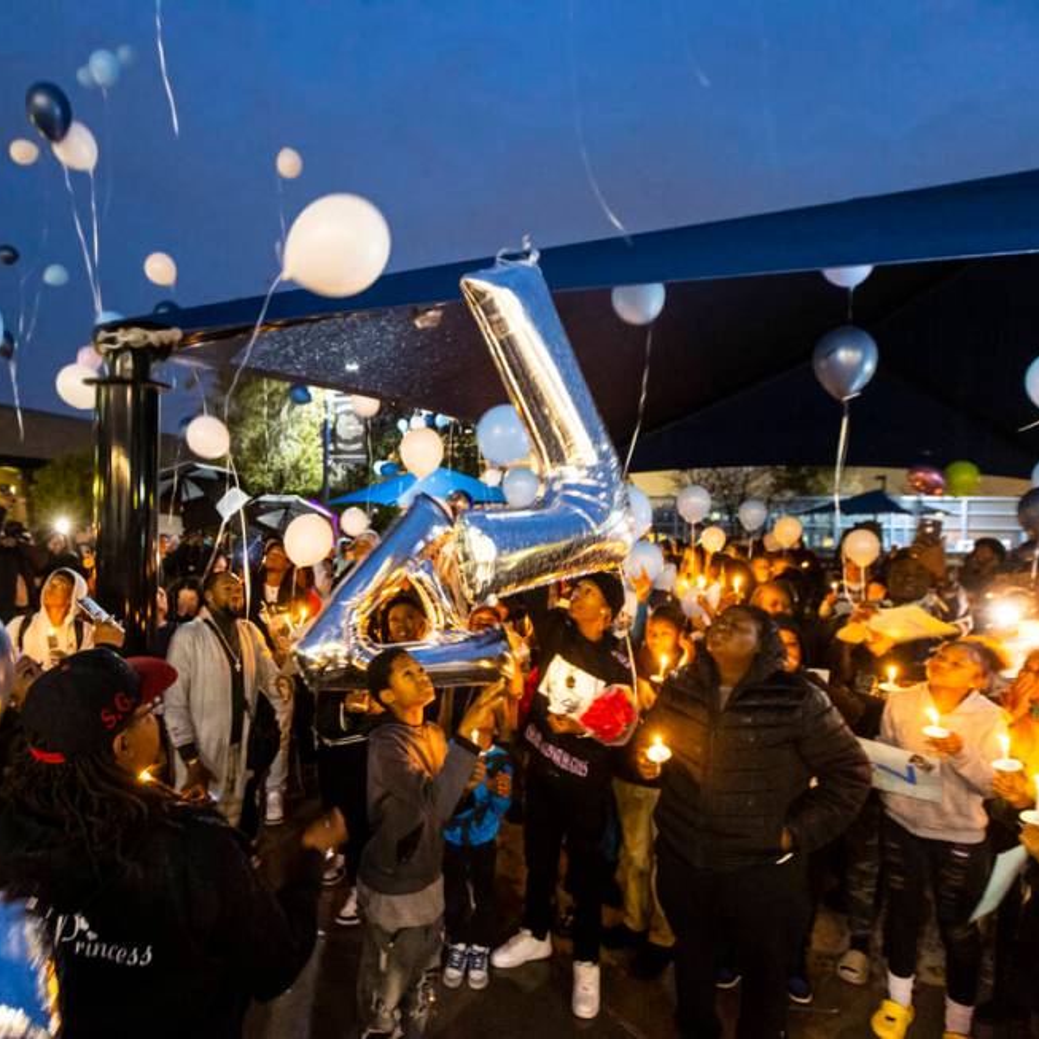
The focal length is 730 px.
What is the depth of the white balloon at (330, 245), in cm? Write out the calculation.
Opposite edges: (283, 245), (391, 245)
Physical size ≈ 29.7 cm
Size in the image = 391 − 283 = 108 px
Distance = focal length × physical size / size in the image = 730 × 29.7 / 108 = 200.8 cm
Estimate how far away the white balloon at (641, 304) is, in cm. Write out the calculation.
Opposite edges: (610, 301), (665, 301)
Physical size ≈ 32.1 cm
Size in the image = 665 − 610 = 55 px
Distance = focal length × physical size / size in the image = 730 × 32.1 / 55 = 426.1 cm
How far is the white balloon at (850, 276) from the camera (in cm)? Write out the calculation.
Opposite edges: (821, 273), (873, 270)
Physical size ≈ 28.7 cm
Size in the image = √((873 − 821)² + (273 − 270)²) = 52 px
Distance = focal length × physical size / size in the image = 730 × 28.7 / 52 = 402.9 cm
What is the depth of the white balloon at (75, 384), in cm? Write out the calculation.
Opposite edges: (75, 363), (75, 409)
Physical size ≈ 31.7 cm
Size in the image = 409 − 363 = 46 px
Distance = focal length × physical size / size in the image = 730 × 31.7 / 46 = 503.1 cm
